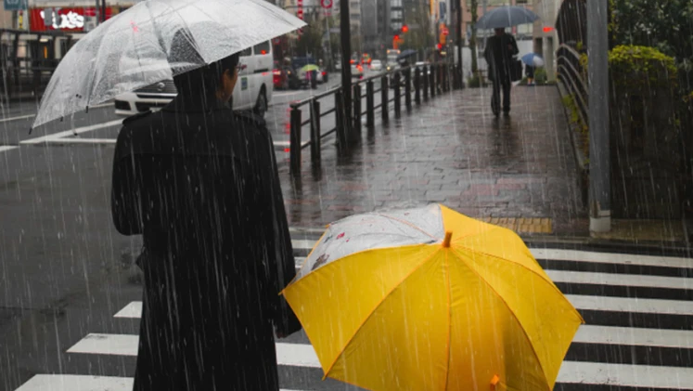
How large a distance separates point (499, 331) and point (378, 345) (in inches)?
13.0

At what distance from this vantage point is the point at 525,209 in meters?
12.1

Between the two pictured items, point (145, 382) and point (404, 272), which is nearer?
point (404, 272)

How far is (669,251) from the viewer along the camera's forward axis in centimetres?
1035

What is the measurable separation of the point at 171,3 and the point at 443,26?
243ft

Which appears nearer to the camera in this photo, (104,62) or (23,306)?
(104,62)

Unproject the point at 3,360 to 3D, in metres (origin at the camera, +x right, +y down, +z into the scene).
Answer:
(-2.24, 1.08, 6.88)

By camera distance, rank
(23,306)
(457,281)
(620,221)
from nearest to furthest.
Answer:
1. (457,281)
2. (23,306)
3. (620,221)

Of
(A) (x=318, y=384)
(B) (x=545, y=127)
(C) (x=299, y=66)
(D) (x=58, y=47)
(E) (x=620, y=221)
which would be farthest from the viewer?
(C) (x=299, y=66)

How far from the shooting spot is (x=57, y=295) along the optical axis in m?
8.56

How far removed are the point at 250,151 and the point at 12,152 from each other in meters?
15.3

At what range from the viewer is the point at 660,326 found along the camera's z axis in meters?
7.66

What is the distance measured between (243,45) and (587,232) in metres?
8.32

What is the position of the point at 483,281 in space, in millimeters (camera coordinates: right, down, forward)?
(365, 229, 2806)

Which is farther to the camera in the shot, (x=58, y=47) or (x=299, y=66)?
(x=299, y=66)

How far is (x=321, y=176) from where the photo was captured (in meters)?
15.2

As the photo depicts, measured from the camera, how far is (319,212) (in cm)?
1228

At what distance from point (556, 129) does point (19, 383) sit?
51.2 feet

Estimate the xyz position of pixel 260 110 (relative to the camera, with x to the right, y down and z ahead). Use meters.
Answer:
(-2.04, -2.00, 25.06)

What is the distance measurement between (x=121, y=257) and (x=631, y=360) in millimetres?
5091

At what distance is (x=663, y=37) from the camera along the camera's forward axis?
1922 centimetres

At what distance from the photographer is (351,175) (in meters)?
15.2

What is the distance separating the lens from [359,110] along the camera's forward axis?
20.2m
